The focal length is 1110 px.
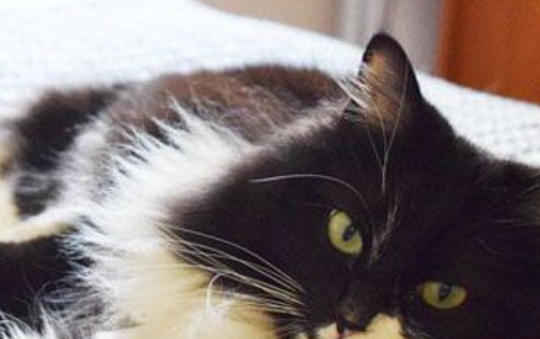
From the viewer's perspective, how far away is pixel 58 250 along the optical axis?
1247 millimetres

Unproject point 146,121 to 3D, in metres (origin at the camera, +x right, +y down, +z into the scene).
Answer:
(-0.15, -0.06, 1.38)

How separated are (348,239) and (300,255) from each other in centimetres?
5

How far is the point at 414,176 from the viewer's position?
1027mm

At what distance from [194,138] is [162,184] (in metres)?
0.08

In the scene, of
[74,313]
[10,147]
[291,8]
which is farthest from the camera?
[291,8]

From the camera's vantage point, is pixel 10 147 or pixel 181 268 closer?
pixel 181 268

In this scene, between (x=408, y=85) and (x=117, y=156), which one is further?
(x=117, y=156)

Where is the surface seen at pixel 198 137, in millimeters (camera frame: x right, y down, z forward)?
(-83, -37, 1281)

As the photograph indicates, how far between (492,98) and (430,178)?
3.14 feet

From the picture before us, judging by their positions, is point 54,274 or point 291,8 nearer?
point 54,274

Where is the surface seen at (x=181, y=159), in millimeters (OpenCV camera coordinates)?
(-102, -12, 1268)

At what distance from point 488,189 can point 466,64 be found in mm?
2536

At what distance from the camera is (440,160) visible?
1.05 meters

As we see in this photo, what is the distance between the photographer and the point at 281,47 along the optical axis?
197cm

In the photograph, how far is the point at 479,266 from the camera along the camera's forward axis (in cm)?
99

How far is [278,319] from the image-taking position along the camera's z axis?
103cm

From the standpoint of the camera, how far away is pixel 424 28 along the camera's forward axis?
386 centimetres

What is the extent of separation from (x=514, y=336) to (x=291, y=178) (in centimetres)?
26

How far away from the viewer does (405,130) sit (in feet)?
3.47

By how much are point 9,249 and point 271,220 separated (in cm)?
34

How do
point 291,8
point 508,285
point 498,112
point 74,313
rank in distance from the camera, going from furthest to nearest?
1. point 291,8
2. point 498,112
3. point 74,313
4. point 508,285

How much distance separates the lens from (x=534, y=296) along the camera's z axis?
100 centimetres
